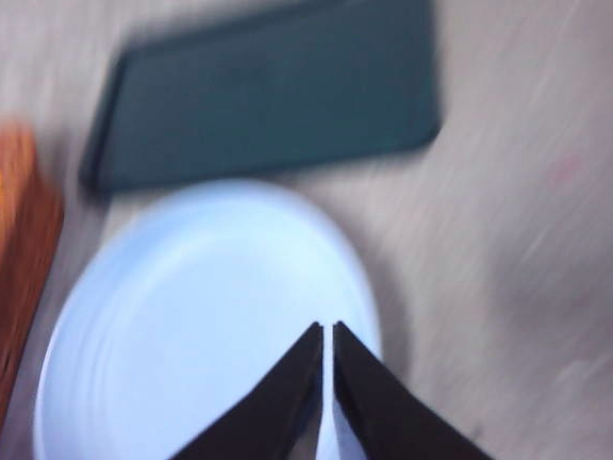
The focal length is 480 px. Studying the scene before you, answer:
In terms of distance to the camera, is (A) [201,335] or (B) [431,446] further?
(A) [201,335]

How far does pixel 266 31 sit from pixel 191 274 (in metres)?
0.166

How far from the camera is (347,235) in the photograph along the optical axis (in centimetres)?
24.9

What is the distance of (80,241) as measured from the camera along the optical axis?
333mm

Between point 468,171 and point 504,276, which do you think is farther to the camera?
point 468,171

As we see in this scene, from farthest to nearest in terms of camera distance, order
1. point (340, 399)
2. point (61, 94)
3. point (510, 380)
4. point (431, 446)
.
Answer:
point (61, 94) → point (510, 380) → point (340, 399) → point (431, 446)

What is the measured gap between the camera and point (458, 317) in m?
0.212

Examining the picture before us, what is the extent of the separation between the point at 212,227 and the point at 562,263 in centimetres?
18.7

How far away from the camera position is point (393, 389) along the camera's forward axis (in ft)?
0.286

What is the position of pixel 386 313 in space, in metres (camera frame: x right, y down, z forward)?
(0.038, 0.039, 0.227)

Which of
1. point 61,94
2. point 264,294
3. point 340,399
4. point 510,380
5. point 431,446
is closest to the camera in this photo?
point 431,446

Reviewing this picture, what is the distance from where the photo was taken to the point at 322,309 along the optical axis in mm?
241

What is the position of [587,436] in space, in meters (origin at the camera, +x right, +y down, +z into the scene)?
(0.105, 0.077, 0.178)

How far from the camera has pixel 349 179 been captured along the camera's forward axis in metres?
0.260

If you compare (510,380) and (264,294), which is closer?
(510,380)

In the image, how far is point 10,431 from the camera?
11.92 inches

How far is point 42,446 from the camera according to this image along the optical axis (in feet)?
0.870

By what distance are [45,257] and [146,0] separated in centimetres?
21.9

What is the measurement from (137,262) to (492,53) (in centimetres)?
23.5

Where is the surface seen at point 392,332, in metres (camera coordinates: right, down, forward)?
(0.040, 0.048, 0.223)

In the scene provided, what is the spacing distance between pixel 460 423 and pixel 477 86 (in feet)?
0.534

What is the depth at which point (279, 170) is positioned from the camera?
0.281 metres

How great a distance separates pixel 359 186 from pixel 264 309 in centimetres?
8.2
